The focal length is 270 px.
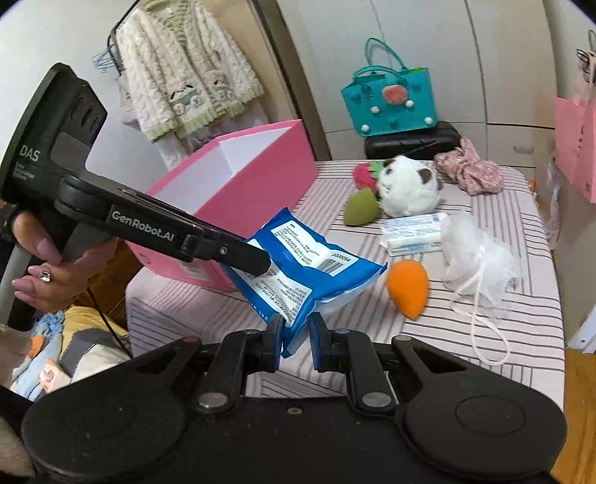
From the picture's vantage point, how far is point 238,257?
16.2 centimetres

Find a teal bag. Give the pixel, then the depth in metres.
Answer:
(387,101), 0.752 metres

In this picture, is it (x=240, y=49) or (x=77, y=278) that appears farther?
(x=240, y=49)

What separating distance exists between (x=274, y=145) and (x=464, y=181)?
0.887 ft

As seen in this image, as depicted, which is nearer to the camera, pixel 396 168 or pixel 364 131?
pixel 396 168

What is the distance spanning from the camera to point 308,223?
1.277 feet

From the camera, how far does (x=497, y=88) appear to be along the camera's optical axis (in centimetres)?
67.4

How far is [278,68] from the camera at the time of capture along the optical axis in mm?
1066

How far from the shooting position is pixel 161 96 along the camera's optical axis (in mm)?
815

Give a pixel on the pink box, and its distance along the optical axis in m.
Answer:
(261, 179), 0.352 m

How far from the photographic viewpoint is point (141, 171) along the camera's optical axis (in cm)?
140.4

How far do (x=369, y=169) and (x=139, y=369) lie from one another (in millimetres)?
379

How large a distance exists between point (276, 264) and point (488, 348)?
0.186 metres

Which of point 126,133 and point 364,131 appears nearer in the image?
point 364,131

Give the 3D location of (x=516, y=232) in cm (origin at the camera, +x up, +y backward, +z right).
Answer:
(3.0, -25.0, 26.3)

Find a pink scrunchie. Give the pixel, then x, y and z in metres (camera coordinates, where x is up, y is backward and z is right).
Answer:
[469, 169], at (0.121, -0.313, 0.242)

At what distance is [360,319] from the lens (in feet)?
0.813

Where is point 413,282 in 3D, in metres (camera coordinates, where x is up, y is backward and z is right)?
(-0.021, -0.221, 0.102)

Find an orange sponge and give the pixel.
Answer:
(408, 287)

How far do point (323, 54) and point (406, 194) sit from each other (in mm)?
930

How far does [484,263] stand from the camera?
0.193 metres
